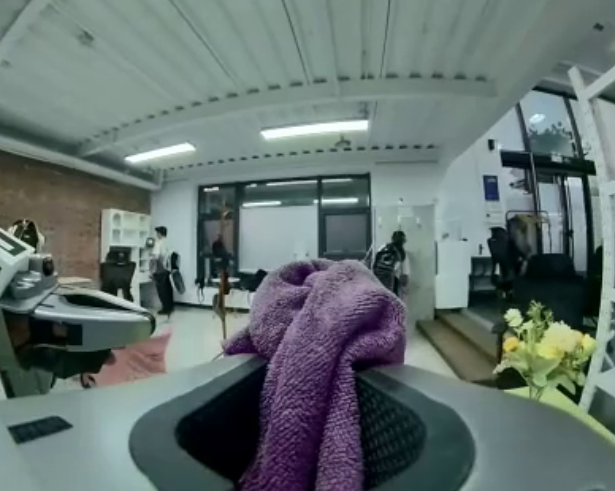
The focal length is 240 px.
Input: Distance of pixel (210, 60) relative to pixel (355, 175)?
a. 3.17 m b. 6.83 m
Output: a
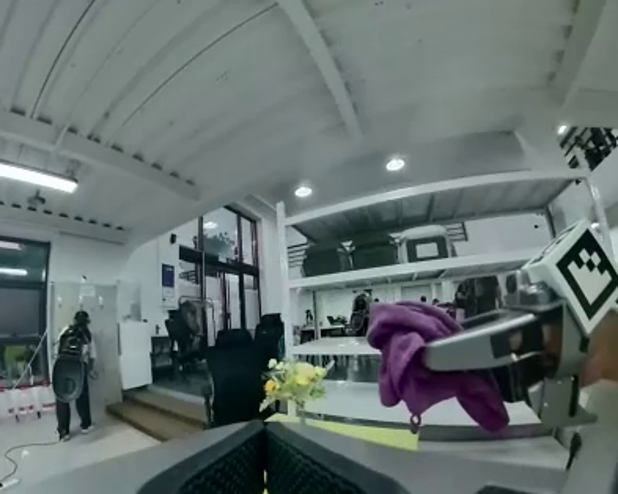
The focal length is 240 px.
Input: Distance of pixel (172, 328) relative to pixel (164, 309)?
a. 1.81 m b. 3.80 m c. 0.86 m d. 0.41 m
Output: c
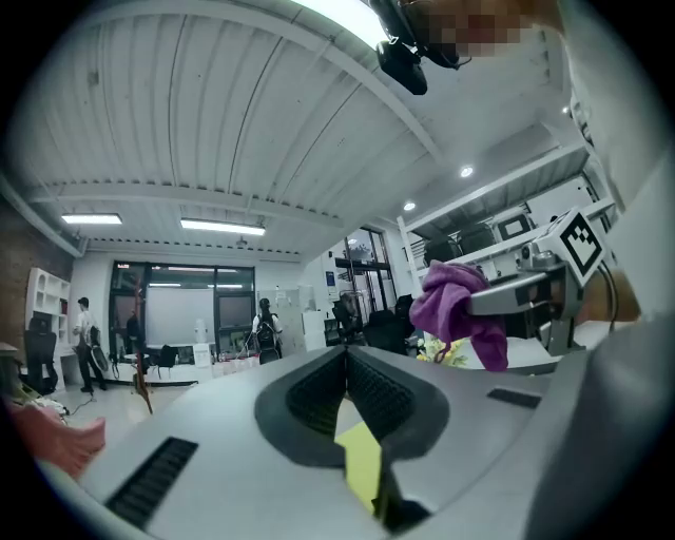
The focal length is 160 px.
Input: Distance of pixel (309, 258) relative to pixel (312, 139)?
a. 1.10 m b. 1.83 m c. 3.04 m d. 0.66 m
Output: c
